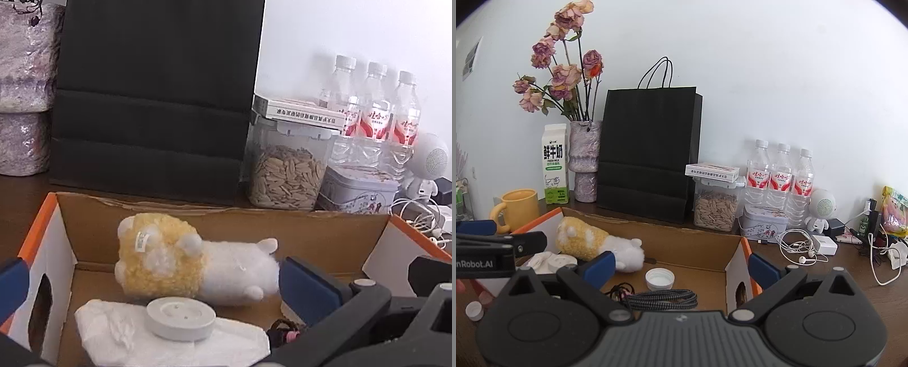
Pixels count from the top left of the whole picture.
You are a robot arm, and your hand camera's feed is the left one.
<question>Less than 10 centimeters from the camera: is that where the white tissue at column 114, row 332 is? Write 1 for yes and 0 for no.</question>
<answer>0</answer>
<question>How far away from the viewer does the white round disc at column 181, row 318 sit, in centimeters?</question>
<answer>21.2 centimeters</answer>
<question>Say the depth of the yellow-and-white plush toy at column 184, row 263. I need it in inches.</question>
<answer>9.0 inches</answer>
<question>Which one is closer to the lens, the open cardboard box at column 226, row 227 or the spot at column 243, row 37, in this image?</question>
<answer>The open cardboard box at column 226, row 227</answer>
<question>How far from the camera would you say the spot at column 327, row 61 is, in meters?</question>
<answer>0.603 meters</answer>
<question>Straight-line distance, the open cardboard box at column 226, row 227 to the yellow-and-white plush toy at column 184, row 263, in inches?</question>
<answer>4.3 inches</answer>
